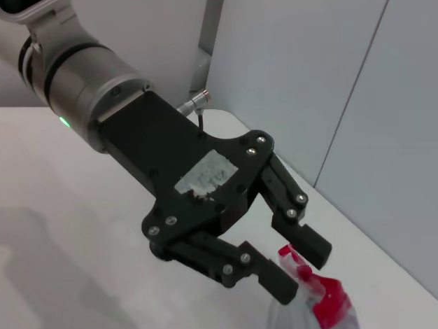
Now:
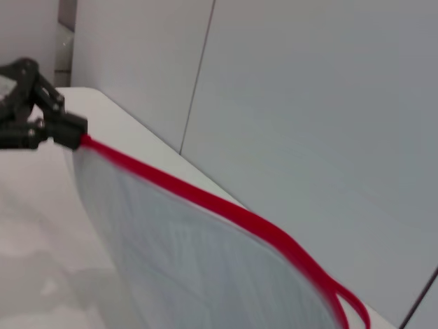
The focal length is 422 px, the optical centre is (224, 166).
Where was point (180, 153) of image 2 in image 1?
[314, 187]
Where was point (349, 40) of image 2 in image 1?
out of view
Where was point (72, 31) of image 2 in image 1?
[209, 55]
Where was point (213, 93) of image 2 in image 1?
[362, 129]
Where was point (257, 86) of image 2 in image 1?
[419, 128]
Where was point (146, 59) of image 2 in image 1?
[286, 88]
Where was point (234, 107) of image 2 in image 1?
[385, 147]
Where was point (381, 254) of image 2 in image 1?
out of view
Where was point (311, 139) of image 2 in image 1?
out of view
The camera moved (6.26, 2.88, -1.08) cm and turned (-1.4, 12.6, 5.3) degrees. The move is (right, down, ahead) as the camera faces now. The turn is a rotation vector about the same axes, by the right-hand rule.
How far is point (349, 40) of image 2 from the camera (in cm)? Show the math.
In image 1: out of view, so can't triangulate
Depth by eye ~ 43.7 cm
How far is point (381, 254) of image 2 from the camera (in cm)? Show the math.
In image 1: out of view, so can't triangulate
Depth by eye ~ 45.5 cm
